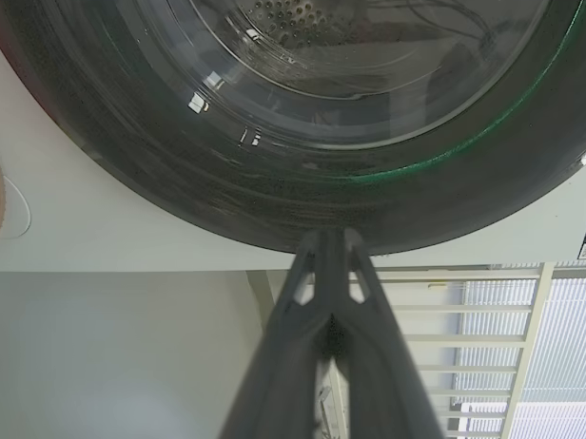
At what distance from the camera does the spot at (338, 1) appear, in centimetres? 36.6 cm.
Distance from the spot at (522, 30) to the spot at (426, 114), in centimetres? 9.5 cm.
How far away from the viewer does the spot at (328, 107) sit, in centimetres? 41.0 cm.
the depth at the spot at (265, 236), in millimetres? 415 mm.
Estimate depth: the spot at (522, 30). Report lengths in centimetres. 32.8 cm.
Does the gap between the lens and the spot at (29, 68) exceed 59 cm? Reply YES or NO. NO.
